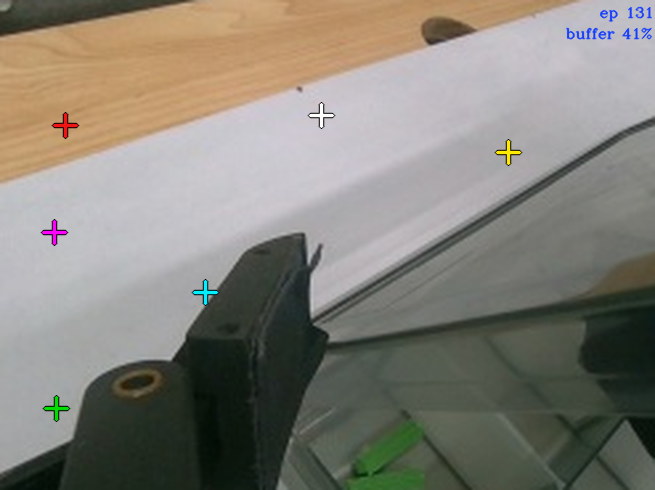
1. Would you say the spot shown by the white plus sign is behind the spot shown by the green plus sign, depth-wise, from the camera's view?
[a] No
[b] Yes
[b] Yes
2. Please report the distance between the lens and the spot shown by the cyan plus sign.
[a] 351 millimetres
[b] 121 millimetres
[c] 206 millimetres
[c] 206 millimetres
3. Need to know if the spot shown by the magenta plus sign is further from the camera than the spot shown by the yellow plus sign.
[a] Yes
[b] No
[b] No
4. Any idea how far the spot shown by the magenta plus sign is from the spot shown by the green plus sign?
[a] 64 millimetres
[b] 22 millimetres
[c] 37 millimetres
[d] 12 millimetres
[a] 64 millimetres
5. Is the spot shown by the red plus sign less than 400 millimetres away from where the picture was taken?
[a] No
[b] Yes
[b] Yes
